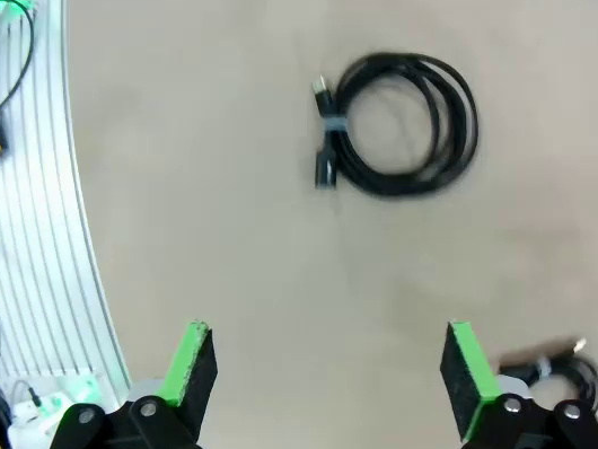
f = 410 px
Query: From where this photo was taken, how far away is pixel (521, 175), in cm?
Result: Approximately 33.4 centimetres.
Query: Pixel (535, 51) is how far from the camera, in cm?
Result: Approximately 32.1 centimetres.
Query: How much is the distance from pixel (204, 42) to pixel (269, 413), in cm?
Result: Approximately 35.8 centimetres.
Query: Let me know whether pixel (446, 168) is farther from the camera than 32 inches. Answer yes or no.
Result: No.
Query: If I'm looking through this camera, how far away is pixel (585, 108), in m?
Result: Approximately 0.321 metres.
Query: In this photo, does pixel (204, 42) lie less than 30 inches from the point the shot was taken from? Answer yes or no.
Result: Yes.
